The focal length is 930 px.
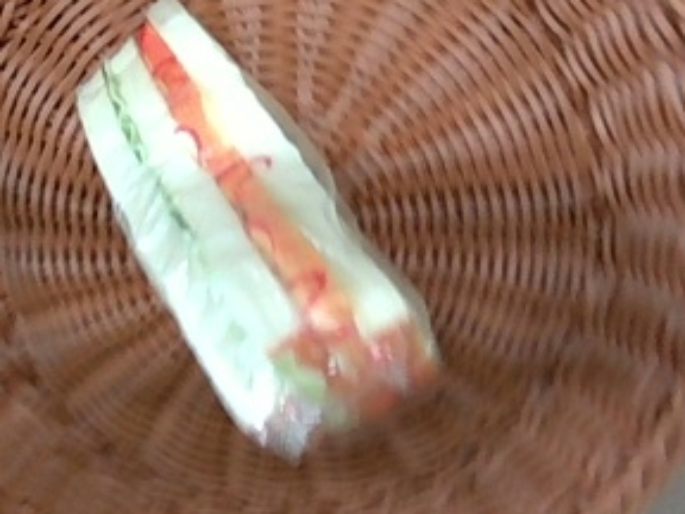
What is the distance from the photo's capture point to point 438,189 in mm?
315

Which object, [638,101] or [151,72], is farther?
[638,101]

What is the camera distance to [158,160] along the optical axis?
0.800ft

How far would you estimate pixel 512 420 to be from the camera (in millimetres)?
324

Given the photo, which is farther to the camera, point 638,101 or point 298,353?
point 638,101

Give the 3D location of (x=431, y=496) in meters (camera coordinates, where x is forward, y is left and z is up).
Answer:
(0.328, -0.032, -0.085)

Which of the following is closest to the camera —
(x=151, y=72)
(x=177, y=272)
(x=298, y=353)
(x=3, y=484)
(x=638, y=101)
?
(x=298, y=353)

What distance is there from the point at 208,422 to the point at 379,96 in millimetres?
131

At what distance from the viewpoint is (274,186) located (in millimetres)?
224

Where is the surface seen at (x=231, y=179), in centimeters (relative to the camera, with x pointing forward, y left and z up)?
(22.7, 2.7, 1.9)

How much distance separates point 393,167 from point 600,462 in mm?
119

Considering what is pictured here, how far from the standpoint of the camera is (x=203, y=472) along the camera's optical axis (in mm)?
337

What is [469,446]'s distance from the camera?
1.076 feet

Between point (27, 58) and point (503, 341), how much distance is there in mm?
190

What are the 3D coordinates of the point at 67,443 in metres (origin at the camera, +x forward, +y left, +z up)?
(0.331, 0.098, -0.067)

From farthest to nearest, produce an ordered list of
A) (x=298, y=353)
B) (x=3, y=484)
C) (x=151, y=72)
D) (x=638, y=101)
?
(x=3, y=484) → (x=638, y=101) → (x=151, y=72) → (x=298, y=353)

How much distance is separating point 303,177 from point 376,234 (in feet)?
0.32

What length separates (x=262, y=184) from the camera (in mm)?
224

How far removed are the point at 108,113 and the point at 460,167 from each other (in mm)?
117

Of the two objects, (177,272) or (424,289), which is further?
(424,289)

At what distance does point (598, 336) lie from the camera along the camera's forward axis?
312mm

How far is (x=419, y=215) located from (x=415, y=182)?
1.2cm

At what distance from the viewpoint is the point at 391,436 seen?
0.33 m
